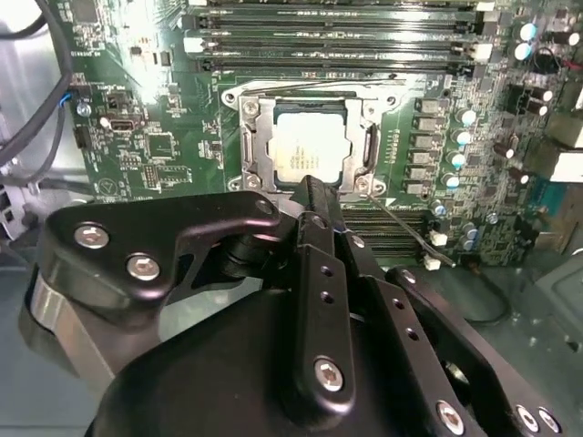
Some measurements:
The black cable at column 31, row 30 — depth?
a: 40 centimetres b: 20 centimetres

b

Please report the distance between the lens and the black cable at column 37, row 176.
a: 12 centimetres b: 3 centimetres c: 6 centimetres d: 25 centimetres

d

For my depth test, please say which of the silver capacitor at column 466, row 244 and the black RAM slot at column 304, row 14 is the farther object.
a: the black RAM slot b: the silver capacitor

b

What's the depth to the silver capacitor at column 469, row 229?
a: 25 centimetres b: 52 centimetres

a

